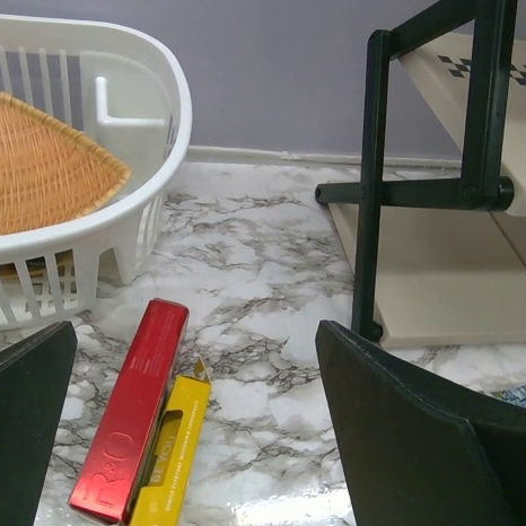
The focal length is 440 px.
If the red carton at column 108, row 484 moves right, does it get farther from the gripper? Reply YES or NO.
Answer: NO
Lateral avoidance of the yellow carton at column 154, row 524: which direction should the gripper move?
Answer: right
